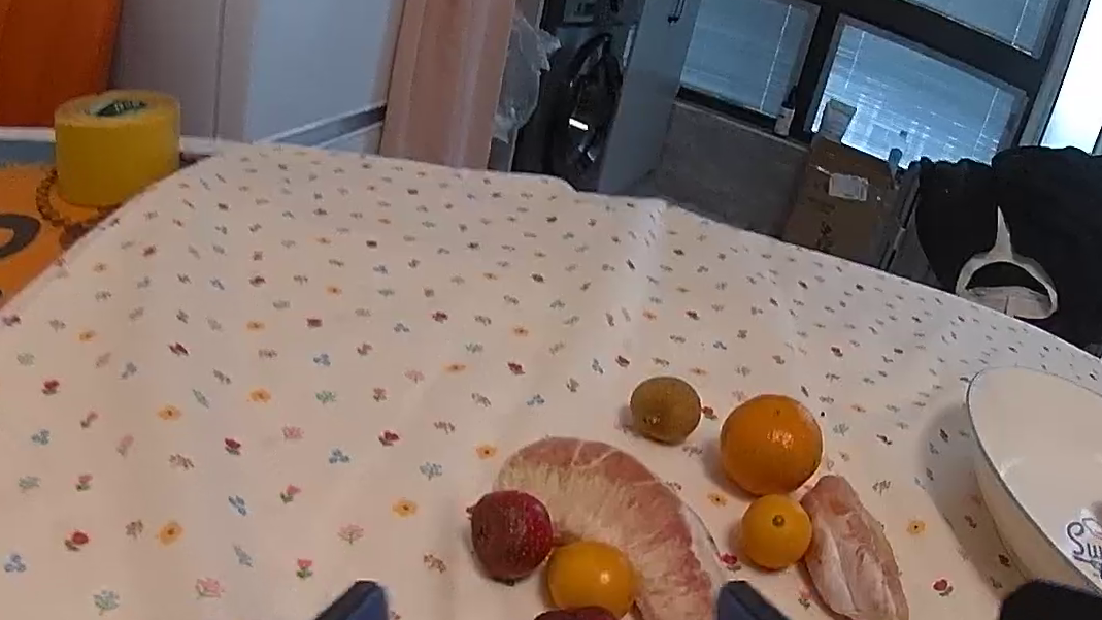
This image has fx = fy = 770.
- If you sort the red fruit located at (513,536) and the small orange located at (771,438) by x ascending, which is at index 0, the small orange located at (771,438) or the red fruit located at (513,536)?
- The red fruit.
- Trimming the image upward from its lower edge, which of the small orange located at (771,438) or the yellow tape roll is the first to be trimmed off?
- The small orange.
- If the red fruit located at (513,536) is struck on the side facing toward the yellow tape roll, which way does it get knocked from the camera's view, right or left?
- Right.
- If a tool must reach the yellow tape roll from the side not facing the small orange located at (771,438), is that left or right, from the camera's view?
- Left.
